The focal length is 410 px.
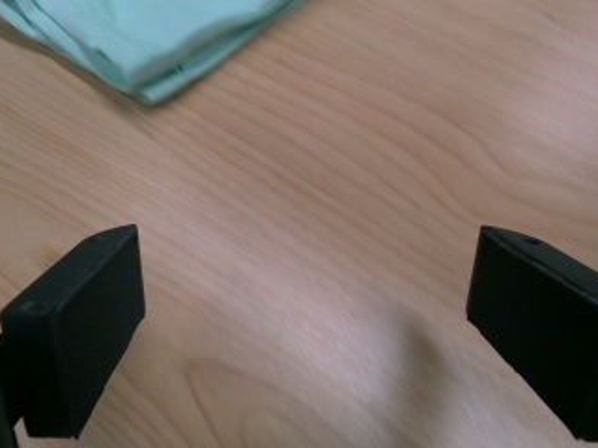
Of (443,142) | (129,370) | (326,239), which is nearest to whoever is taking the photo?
(129,370)

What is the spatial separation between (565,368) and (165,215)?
112mm

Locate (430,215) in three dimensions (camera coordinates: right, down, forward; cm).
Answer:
(4.4, -0.3, 14.1)

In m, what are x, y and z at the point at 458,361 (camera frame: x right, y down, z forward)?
(0.044, 0.038, 0.116)

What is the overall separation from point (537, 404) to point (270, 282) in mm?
79

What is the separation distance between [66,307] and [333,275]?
0.268 ft

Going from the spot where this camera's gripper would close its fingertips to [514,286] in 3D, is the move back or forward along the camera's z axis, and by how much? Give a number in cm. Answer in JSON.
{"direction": "back", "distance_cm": 3.2}

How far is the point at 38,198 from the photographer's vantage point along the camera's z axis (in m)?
0.134

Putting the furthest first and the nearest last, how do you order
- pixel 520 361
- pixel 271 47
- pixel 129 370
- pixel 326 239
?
pixel 271 47, pixel 326 239, pixel 129 370, pixel 520 361

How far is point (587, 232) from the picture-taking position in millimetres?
141

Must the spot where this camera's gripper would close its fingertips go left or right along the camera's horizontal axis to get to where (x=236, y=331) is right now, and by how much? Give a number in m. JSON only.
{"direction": "left", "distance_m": 0.019}

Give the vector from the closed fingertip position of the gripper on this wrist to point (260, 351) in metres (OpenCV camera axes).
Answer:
(-0.012, 0.030, 0.001)

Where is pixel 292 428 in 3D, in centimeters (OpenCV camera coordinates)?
(-0.2, 5.3, 10.4)

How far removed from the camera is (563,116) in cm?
17.0

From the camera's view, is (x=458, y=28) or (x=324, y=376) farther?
(x=458, y=28)

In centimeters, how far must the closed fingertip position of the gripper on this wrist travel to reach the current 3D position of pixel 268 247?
2.1

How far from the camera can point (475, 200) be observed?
146mm

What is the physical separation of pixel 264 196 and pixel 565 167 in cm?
11.2

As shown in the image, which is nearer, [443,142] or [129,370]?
[129,370]

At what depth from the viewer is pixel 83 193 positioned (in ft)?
0.446

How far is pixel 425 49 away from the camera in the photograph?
0.621ft

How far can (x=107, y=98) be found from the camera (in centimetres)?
16.0

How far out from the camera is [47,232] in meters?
0.127

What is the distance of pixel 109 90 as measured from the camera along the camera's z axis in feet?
0.536

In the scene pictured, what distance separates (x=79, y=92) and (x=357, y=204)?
0.122 m

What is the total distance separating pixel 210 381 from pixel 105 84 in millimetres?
129
